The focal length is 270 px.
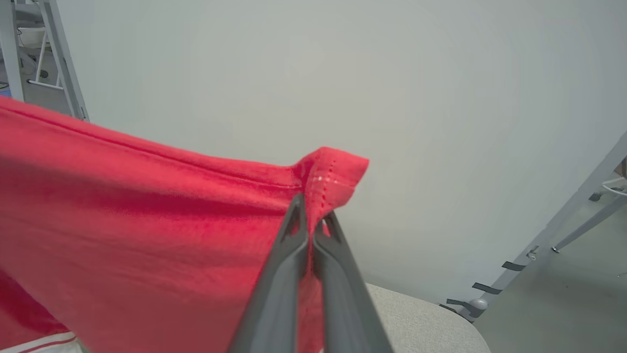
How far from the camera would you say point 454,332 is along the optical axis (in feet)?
1.531

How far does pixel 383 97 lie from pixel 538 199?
1.169ft

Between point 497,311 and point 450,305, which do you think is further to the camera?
point 497,311

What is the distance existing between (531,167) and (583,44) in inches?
8.13

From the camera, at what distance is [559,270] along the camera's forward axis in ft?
4.208

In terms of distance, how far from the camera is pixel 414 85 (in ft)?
1.531

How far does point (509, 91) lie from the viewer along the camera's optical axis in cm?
43.4

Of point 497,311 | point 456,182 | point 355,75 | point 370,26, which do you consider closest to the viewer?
point 370,26

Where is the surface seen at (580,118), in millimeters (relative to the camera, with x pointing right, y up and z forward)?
(431, 93, 426)

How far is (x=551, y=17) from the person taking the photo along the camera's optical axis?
373 mm

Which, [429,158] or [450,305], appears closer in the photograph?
[429,158]

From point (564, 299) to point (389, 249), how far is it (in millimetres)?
1072

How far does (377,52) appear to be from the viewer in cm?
45.4

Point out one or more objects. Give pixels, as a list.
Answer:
- garment (118,211)

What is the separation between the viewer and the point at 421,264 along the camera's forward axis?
66.9 centimetres

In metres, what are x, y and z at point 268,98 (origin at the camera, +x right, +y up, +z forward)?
(-0.093, 0.163, 0.545)

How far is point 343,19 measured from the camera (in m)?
0.440
